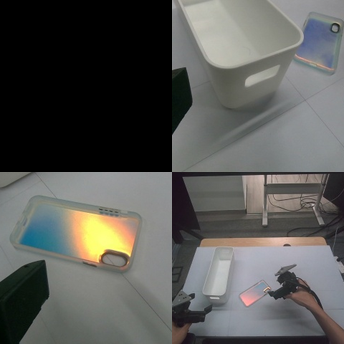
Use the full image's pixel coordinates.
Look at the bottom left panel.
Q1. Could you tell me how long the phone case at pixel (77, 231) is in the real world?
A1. Approximately 149 millimeters.

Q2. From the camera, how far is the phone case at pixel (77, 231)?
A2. Approximately 189 millimeters.

